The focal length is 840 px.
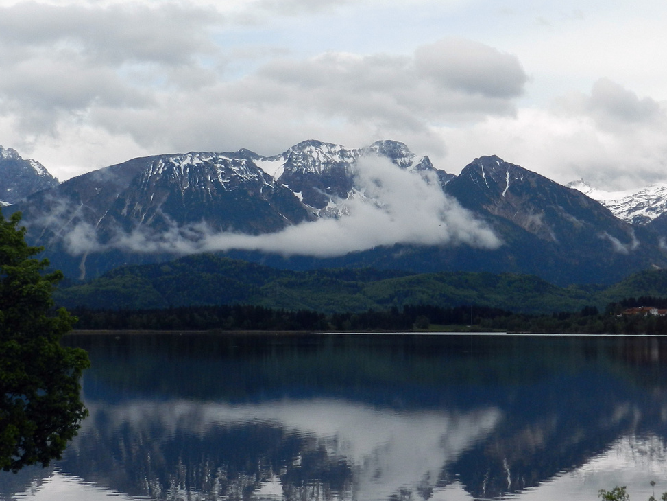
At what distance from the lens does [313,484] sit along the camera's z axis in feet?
193

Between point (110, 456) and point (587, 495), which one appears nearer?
point (587, 495)

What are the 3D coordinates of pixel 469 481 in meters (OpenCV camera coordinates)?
(9.85, 16.73, 60.67)

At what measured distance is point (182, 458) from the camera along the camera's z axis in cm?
6966

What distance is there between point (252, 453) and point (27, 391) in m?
39.5

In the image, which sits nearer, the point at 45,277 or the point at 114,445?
the point at 45,277

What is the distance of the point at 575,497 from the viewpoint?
5555 centimetres

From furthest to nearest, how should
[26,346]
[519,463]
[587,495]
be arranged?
[519,463] → [587,495] → [26,346]

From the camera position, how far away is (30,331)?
35.0 metres

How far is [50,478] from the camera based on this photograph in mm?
60238

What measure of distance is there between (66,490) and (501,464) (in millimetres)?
33250

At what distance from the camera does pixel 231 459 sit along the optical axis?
226 feet

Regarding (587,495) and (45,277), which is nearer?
(45,277)

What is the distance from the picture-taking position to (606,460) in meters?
70.1

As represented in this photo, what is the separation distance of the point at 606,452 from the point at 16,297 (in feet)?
184

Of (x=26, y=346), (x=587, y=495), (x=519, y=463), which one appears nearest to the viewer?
(x=26, y=346)

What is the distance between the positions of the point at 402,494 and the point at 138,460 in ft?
78.7

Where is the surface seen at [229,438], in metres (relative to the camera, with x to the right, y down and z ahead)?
(-9.81, 17.80, 79.63)

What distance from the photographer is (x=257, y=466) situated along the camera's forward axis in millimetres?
65537

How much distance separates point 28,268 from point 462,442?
52.4 m

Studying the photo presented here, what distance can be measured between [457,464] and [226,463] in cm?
1848

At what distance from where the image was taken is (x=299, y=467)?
215ft

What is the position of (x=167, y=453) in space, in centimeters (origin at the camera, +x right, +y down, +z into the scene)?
(-1410, 1730, 7143)
